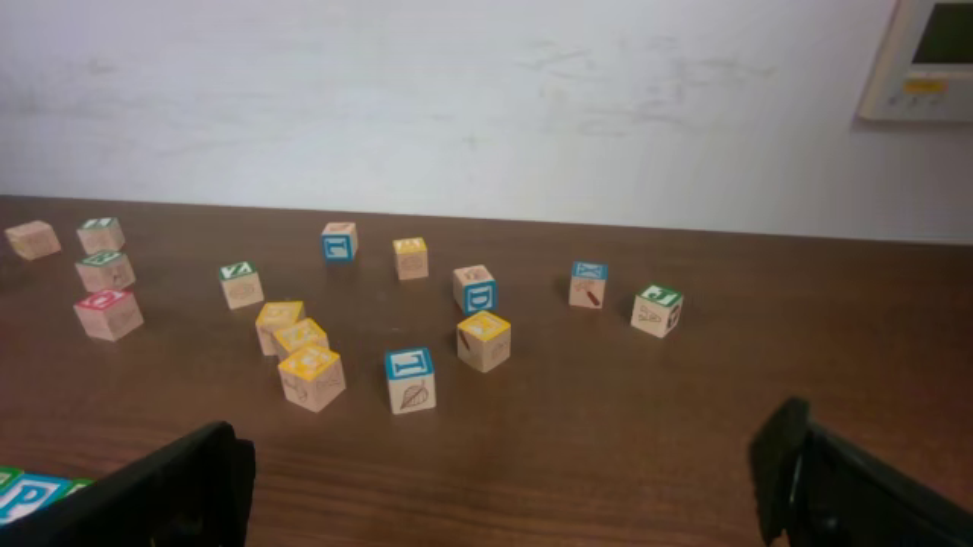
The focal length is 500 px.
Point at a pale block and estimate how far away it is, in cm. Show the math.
Position in the image: (411, 373)
Edges: (407, 350), (415, 411)
Apparent size = √((415 − 407)² + (411 − 350)²) = 62 px
Real size ≈ 4.1 cm
Depth = focal length × real size ÷ apparent size = 500 × 4.1 ÷ 62 = 33.1 cm
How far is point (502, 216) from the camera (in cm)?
62.9
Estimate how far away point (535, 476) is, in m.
0.291
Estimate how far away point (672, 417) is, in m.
0.333
